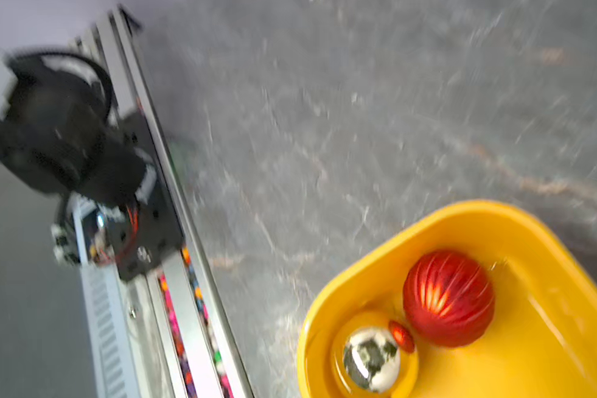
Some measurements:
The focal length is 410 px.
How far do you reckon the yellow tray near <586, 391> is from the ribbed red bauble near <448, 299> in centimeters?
9.9

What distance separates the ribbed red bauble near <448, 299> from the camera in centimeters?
24.3

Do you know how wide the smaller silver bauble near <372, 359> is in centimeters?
3.6

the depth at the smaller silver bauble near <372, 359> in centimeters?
24.9

